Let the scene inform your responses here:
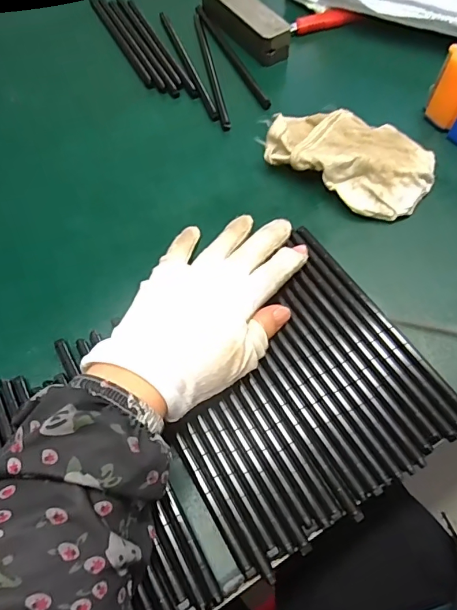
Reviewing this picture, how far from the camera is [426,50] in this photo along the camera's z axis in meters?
0.428

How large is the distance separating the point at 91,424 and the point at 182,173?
24.8 centimetres

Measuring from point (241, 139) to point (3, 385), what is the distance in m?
0.274

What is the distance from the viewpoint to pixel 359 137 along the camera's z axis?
355 mm

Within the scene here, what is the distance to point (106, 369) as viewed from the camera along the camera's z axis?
235 millimetres

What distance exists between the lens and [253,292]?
28.4 cm

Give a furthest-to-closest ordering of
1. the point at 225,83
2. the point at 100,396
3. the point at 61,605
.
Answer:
the point at 225,83 → the point at 100,396 → the point at 61,605

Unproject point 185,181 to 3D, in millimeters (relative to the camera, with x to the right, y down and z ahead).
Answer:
(-37, -106, 377)

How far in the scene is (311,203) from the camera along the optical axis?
351 millimetres

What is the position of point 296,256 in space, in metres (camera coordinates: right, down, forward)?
(0.047, -0.033, 0.302)

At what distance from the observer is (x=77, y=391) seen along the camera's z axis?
0.714ft

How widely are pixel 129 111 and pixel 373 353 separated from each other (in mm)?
320

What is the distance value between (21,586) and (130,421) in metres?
0.073

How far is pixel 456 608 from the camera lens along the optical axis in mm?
335

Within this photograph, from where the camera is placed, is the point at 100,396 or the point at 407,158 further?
the point at 407,158

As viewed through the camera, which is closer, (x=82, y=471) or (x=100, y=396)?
(x=82, y=471)

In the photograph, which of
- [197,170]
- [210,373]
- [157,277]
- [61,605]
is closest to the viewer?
[61,605]

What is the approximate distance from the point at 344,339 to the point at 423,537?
218 mm

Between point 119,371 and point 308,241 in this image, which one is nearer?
point 119,371

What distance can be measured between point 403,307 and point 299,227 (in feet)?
0.316

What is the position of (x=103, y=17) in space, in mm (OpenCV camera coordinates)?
(-139, -319, 482)

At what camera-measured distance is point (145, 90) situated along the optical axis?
0.431m

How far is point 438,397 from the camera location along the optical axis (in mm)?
271
